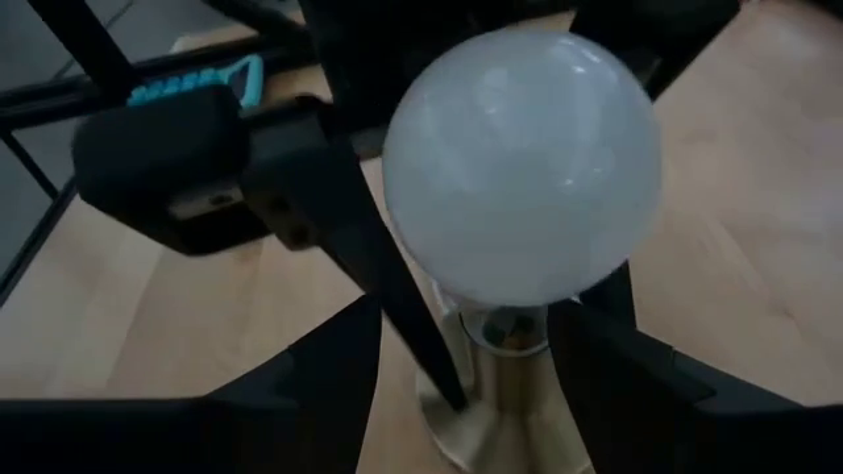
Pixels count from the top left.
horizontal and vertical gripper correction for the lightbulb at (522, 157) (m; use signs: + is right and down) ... (+0.006, -0.043)
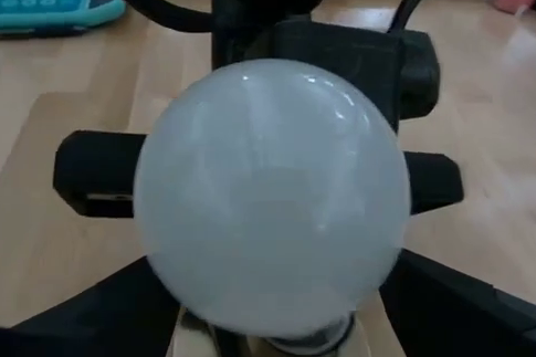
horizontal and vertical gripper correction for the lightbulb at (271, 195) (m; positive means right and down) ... (-0.005, -0.031)
